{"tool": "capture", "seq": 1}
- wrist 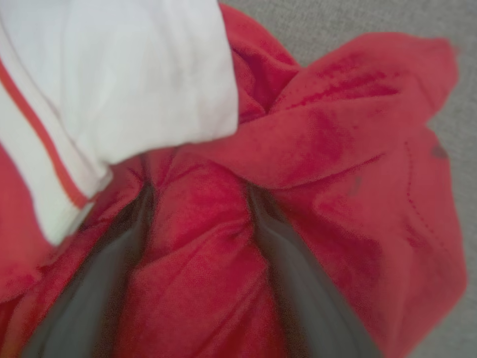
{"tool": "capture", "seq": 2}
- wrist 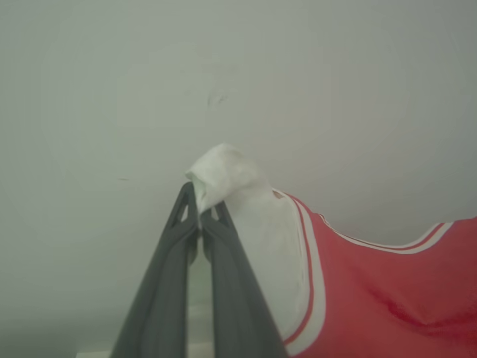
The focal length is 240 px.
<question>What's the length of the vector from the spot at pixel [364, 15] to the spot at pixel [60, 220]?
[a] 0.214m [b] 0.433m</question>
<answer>[b]</answer>
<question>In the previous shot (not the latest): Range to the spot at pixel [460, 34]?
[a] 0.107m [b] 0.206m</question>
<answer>[a]</answer>
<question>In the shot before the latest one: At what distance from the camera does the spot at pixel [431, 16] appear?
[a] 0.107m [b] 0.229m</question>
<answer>[a]</answer>
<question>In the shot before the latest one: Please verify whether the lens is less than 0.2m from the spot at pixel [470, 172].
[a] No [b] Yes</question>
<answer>[b]</answer>
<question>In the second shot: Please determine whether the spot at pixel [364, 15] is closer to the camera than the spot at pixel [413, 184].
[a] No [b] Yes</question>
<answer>[b]</answer>
